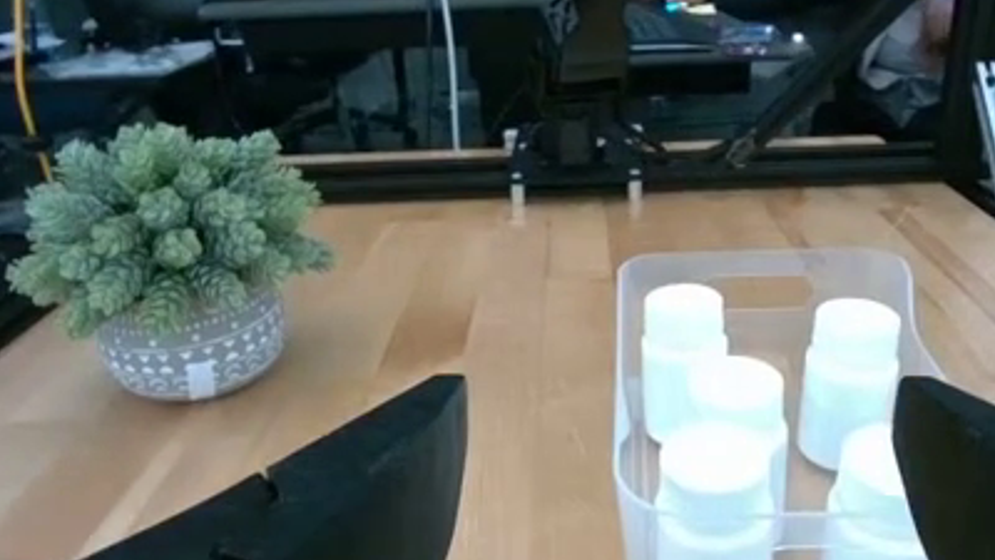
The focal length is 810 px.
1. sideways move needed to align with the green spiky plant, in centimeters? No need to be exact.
22 cm left
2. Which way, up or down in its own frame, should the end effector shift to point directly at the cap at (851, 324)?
down
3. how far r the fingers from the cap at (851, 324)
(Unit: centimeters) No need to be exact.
26 cm
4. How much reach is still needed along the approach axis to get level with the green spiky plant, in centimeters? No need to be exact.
27 cm
